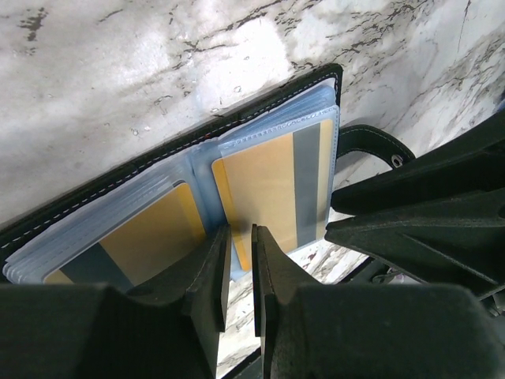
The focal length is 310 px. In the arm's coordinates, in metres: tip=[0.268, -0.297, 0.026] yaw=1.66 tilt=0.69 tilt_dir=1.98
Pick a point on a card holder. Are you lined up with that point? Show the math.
Card holder: pixel (163, 181)
Going straight down, the gripper lands at: (240, 231)
Error right in the image ≈ -0.031 m
Error up in the image ≈ 0.044 m
Image right, in the arm's axes = (cos(yaw), sin(yaw)) = (cos(1.66), sin(1.66)) = (-0.089, 0.996)
Image up, in the arm's axes = (-sin(yaw), cos(yaw)) = (-0.996, -0.089)
Move = error right × image right + error up × image up = -0.031 × (-0.089, 0.996) + 0.044 × (-0.996, -0.089) = (-0.041, -0.035) m
Goal = tip + move = (0.268, -0.297) + (-0.041, -0.035) = (0.227, -0.332) m
Distance to move = √((-0.041)² + (-0.035)²) = 0.054 m
Lined up (within 0.02 m)? 0.054 ≥ 0.02, so no
